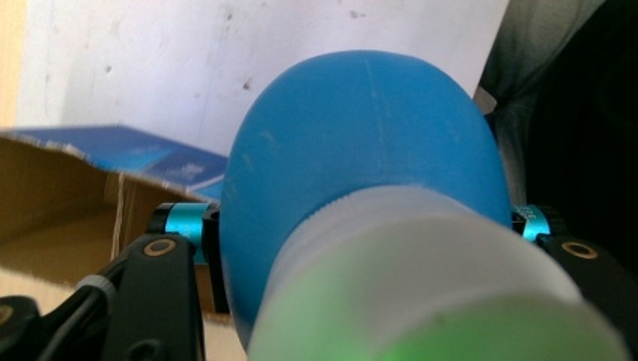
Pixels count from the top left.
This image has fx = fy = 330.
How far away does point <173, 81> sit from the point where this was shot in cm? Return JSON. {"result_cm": 36.6}
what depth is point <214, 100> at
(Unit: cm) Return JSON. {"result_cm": 37.1}
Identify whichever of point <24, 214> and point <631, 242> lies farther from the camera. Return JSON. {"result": "point <631, 242>"}
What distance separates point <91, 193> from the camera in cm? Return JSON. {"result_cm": 36.4}
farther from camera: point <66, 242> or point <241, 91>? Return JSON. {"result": "point <241, 91>"}
